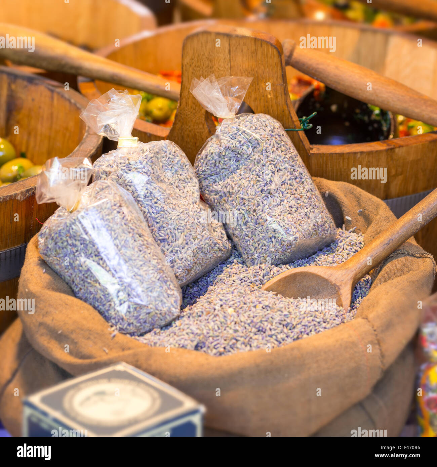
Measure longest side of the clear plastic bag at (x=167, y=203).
My estimate is 12.0 centimeters.
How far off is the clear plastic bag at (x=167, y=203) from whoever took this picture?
That's 50.3 centimeters.
